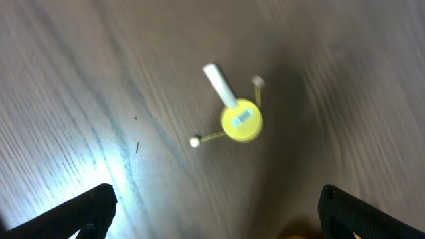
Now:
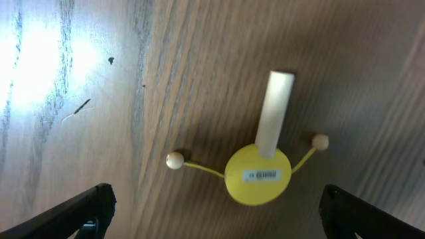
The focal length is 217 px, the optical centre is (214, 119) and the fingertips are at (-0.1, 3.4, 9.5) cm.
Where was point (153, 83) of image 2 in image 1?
[159, 114]
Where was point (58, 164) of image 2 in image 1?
[145, 184]
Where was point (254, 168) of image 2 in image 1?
[235, 116]
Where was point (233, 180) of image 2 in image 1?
[230, 130]
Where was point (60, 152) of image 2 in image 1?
[142, 177]
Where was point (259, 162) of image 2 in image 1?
[235, 112]
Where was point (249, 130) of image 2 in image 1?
[219, 103]
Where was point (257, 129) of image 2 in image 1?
[221, 98]
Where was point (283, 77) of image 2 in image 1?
[211, 67]
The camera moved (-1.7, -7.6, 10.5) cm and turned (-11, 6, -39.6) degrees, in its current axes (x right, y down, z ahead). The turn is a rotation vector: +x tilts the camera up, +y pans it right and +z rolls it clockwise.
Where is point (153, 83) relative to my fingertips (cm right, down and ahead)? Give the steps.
Match in image 1: (159, 114)
Lens distortion: small
With the camera's turn undone = (159, 114) rotated by (11, -6, 39.6) degrees = (165, 29)
Disparity in y = 29 - 83 = -54 px
Pixels from centre = 29 - 119 = -90 px
Depth = (focal length * move down - pixels from centre * move ahead) / disparity = (217 * (-7.6) - (-90) * 10.5) / (-54) = (-1649.2 - (-945)) / (-54) = -704.2 / (-54) = 13.0 cm
Right of the camera = (x - centre x) * depth / focal length = (153 - 214) * 13.0 / 217 = -3.7 cm
Down from the camera = (y - centre y) * depth / focal length = (83 - 119) * 13.0 / 217 = -2.2 cm
Offset = (right, down, depth) - fingertips = (-3.7, -2.2, 13.0) - (-0.1, 3.4, 9.5) = (-3.6, -5.6, 3.5) cm
If I closed now, would that point be between the fingertips? no
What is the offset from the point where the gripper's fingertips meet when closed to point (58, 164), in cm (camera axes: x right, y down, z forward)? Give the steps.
Match in image 1: (145, 184)
Lens distortion: small
With the camera's turn undone = (145, 184) rotated by (11, -6, 39.6) degrees = (109, 78)
Disparity in y = 78 - 164 = -86 px
Pixels from centre = 78 - 119 = -41 px
Depth = (focal length * move down - pixels from centre * move ahead) / disparity = (217 * (-7.6) - (-41) * 10.5) / (-86) = (-1649.2 - (-430.5)) / (-86) = -1218.7 / (-86) = 14.2 cm
Right of the camera = (x - centre x) * depth / focal length = (58 - 214) * 14.2 / 217 = -10.2 cm
Down from the camera = (y - centre y) * depth / focal length = (164 - 119) * 14.2 / 217 = 2.9 cm
Offset = (right, down, depth) - fingertips = (-10.2, 2.9, 14.2) - (-0.1, 3.4, 9.5) = (-10.1, -0.5, 4.7) cm
If I closed now, would that point be between the fingertips? no
